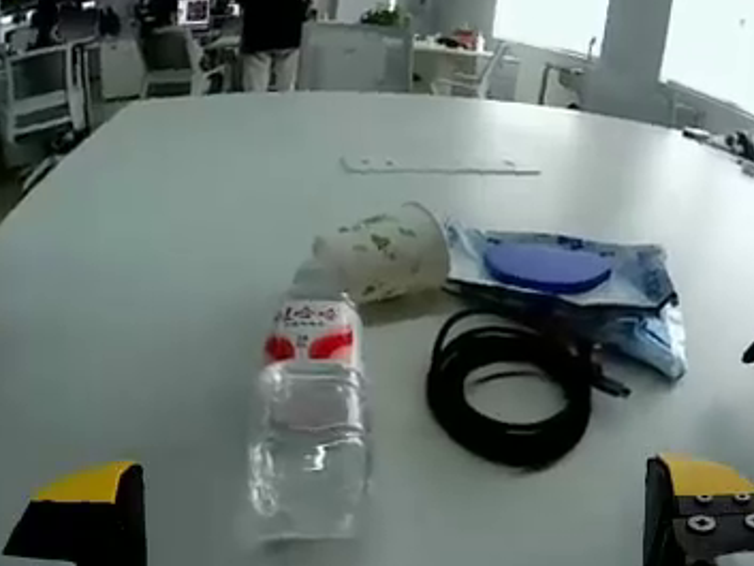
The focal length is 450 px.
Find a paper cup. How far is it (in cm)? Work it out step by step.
Pixel: (383, 257)
Edges: (369, 217), (398, 295)
Span in pixels = √((398 − 369)² + (295 − 217)²) = 83 px
Real span ≈ 5.8 cm
Distance = focal length × real span / span in pixels = 450 × 5.8 / 83 = 31.4 cm
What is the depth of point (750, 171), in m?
1.070
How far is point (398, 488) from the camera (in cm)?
20.6
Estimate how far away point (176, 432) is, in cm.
21.5
